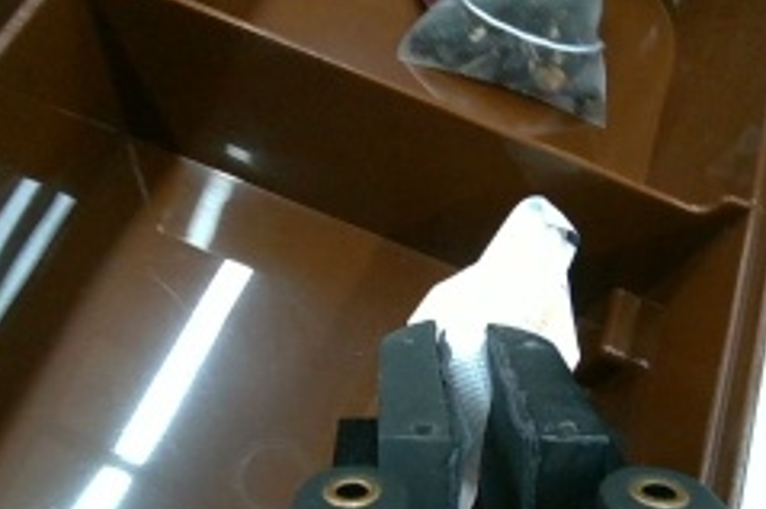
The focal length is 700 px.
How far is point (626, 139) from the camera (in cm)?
18.3
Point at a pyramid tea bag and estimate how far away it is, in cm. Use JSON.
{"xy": [507, 33], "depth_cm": 16.8}
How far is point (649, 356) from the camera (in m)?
0.134
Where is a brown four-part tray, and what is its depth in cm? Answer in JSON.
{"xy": [142, 193], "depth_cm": 15.7}
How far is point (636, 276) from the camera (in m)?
0.143
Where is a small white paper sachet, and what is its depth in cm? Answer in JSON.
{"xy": [511, 289], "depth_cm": 10.7}
